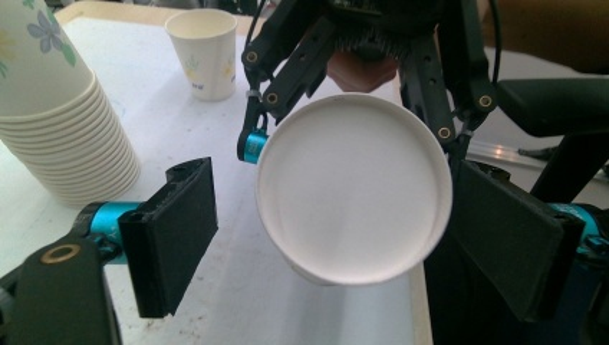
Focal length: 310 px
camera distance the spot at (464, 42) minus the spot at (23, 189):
-136 millimeters
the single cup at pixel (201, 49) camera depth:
310 millimeters
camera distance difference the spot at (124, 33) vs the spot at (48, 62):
281 millimeters
